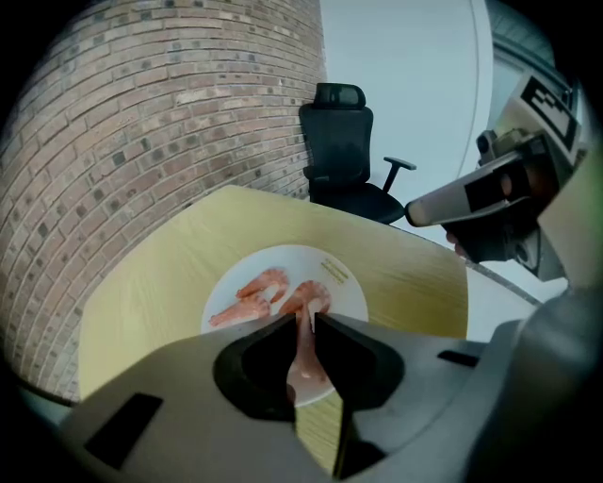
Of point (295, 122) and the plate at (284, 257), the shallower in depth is the plate at (284, 257).
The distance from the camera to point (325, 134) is 78.4 cm.
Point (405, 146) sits 80.5 cm from the camera.
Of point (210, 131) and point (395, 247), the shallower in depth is point (395, 247).
